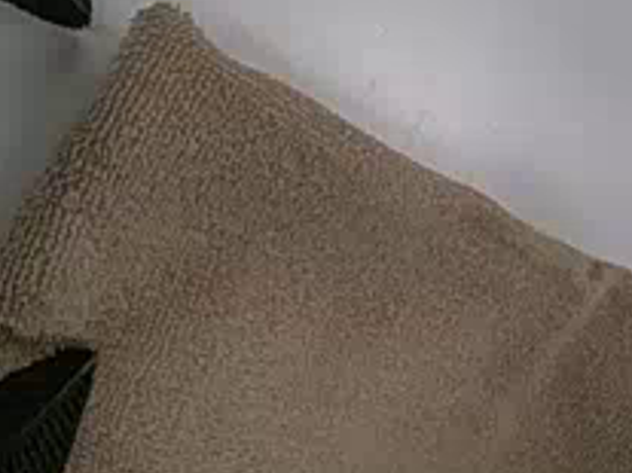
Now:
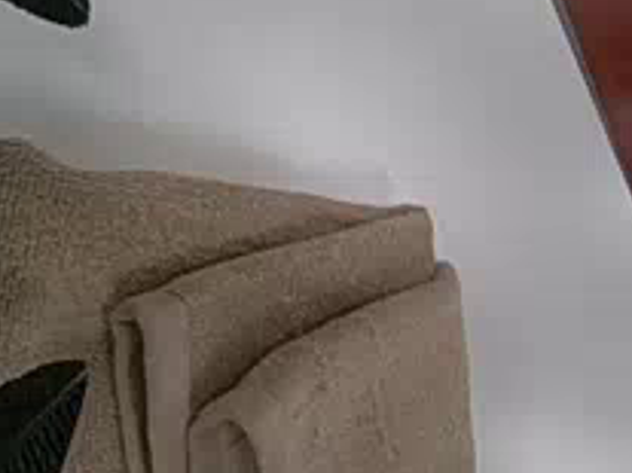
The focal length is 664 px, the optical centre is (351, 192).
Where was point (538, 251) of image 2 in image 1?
out of view
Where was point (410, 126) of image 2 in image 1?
[514, 11]
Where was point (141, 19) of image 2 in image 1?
out of view
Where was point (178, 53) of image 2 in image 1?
out of view
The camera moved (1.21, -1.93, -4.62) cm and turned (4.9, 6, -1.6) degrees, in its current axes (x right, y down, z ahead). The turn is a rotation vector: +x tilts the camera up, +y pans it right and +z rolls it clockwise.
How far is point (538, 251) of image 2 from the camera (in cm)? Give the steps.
Match in image 1: out of view, so can't triangulate
Estimated depth ≈ 46.4 cm
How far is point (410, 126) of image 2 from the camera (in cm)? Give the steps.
Match in image 1: (514, 11)
Lens distortion: small
With the camera's turn undone = (514, 11) rotated by (-4.9, -6, 1.6) degrees = (443, 77)
Disparity in y = 77 - 126 = -49 px
Pixels from centre = 77 - 192 = -115 px
Depth = (focal length * move down - pixels from centre * move ahead) / disparity = (664 * (-1.93) - (-115) * (-4.62)) / (-49) = (-1281.52 - 531.3) / (-49) = -1812.82 / (-49) = 37.0 cm
